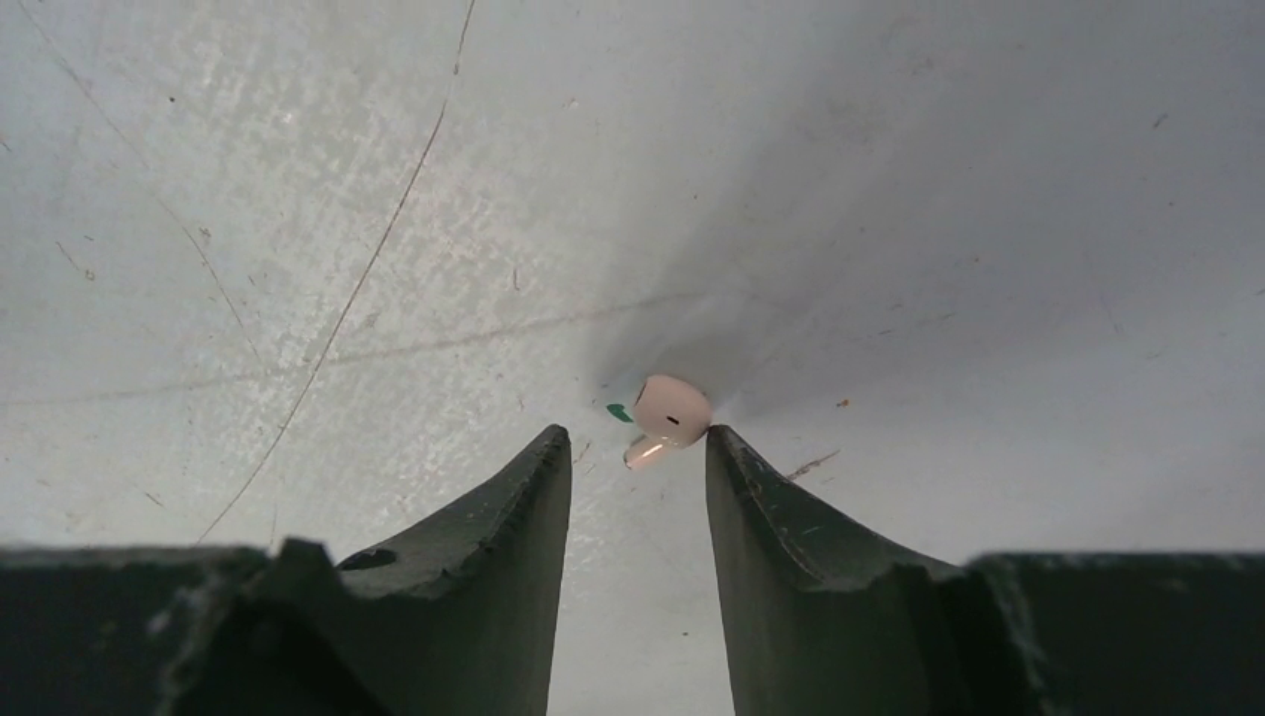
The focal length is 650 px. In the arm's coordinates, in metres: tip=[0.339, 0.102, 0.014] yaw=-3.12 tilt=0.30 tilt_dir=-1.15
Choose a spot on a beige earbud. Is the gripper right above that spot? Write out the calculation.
Beige earbud: pixel (670, 409)
Going straight down, the gripper lands at: (638, 417)
Gap right in the picture: about 0.008 m
Gap up in the picture: about 0.004 m
Picture right, in the arm's axes = (cos(yaw), sin(yaw)) = (cos(-3.12), sin(-3.12)) = (-1.000, -0.022)
Picture up, in the arm's axes = (-sin(yaw), cos(yaw)) = (0.022, -1.000)
Move = gap right * picture right + gap up * picture up = 0.008 * (-1.000, -0.022) + 0.004 * (0.022, -1.000) = (-0.008, -0.004) m
Target = tip + move = (0.339, 0.102) + (-0.008, -0.004) = (0.331, 0.098) m
Distance to move = sqrt((-0.008)^2 + (-0.004)^2) = 0.009 m
Lined up (within 0.02 m)? 0.009 < 0.02, so yes
